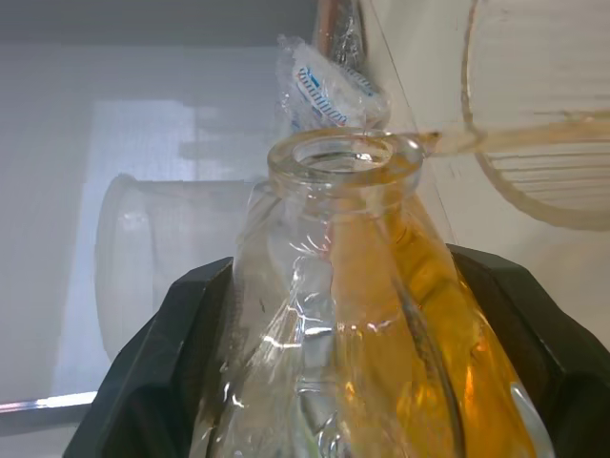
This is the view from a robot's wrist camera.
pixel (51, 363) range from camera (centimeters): 49
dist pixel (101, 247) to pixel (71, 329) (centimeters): 30
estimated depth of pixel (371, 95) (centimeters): 36
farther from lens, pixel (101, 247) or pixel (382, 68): pixel (382, 68)
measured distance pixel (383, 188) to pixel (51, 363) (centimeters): 57
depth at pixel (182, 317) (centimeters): 7
